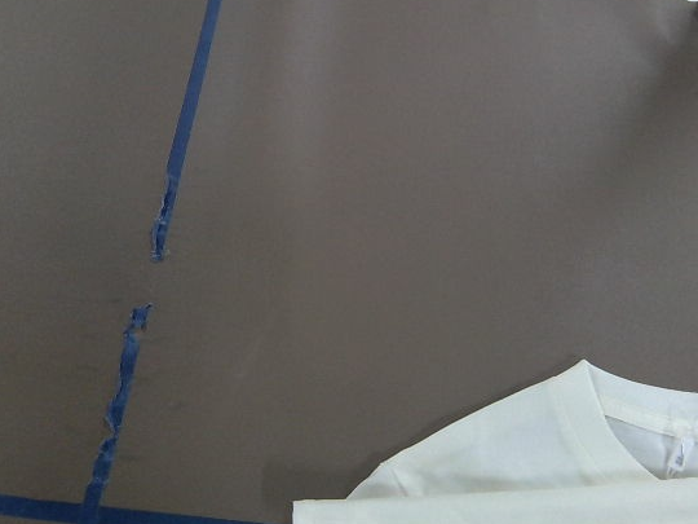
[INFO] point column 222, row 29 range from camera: 17 in
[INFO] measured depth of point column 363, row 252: 15 in
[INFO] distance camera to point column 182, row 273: 14 in
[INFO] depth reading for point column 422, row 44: 17 in
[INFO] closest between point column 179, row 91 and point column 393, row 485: Point column 393, row 485
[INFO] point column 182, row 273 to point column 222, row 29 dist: 7 in
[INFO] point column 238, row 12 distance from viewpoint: 17 in
